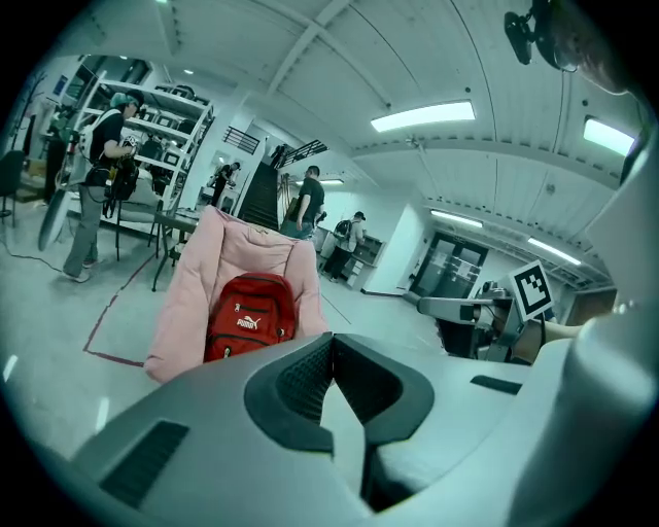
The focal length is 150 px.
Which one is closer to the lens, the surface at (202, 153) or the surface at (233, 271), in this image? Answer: surface at (233, 271)
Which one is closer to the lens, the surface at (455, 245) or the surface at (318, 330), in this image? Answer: surface at (318, 330)
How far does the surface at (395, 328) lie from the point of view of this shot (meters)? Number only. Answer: 2.93
